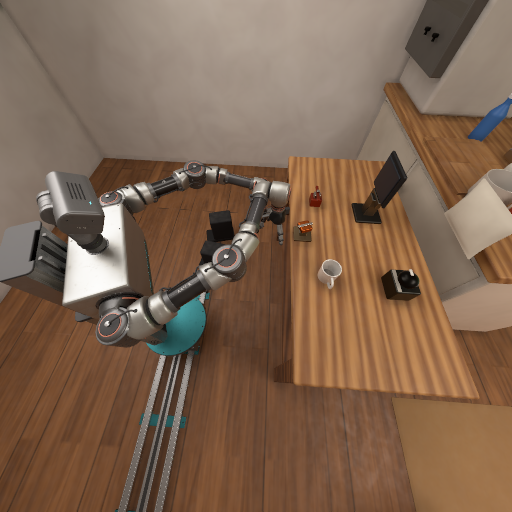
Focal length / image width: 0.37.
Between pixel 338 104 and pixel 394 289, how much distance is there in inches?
81.48

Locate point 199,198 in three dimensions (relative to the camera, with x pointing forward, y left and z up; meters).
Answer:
(2.433, 0.658, 0.669)

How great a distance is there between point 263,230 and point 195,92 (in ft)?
4.996

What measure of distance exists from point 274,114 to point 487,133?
5.591 ft

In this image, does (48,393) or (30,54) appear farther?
(30,54)

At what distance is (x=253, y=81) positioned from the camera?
1.970 m

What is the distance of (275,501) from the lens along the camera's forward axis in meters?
1.205

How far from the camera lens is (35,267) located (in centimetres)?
56.2

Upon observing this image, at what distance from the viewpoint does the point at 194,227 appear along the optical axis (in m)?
2.214

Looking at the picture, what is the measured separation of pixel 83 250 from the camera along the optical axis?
2.181 ft

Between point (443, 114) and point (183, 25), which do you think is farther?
point (183, 25)

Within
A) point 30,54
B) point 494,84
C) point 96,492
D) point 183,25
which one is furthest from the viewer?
point 30,54

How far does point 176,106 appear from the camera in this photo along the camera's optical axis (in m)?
2.197

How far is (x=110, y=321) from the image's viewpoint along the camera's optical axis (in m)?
0.573

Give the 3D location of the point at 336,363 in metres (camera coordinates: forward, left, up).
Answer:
(0.782, -0.301, -0.402)

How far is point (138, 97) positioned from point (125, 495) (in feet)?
10.405

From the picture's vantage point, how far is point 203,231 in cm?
218.9

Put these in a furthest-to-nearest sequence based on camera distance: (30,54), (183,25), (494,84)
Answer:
(30,54) → (183,25) → (494,84)

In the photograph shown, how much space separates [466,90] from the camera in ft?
4.685

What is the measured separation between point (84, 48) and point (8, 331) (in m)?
2.480

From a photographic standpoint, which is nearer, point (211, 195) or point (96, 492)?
point (96, 492)

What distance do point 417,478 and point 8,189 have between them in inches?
143.80

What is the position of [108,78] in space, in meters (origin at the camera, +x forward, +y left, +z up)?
(2.026, 1.430, 1.720)
